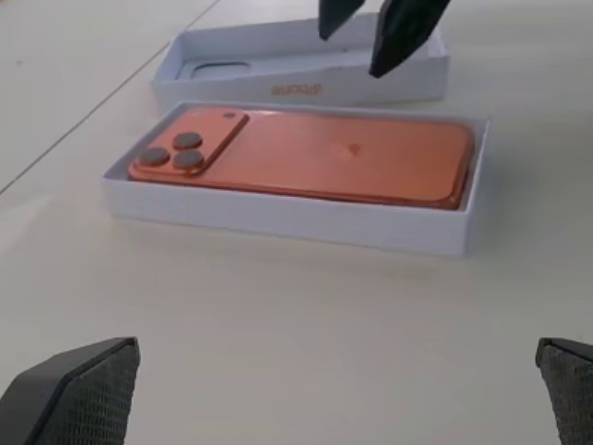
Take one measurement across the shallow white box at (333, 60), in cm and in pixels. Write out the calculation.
Physical size: about 18.9 cm
Edge pixels: (157, 70), (447, 54)
Size in pixels = sqrt((447 - 157)^2 + (70 - 54)^2) = 290 px
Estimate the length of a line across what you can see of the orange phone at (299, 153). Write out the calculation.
Physical size: about 15.7 cm
Edge pixels: (149, 143), (467, 166)
Size in pixels = sqrt((467 - 149)^2 + (166 - 143)^2) = 319 px
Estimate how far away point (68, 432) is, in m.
0.072
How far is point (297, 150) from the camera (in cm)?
28.1
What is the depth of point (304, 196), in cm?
25.9
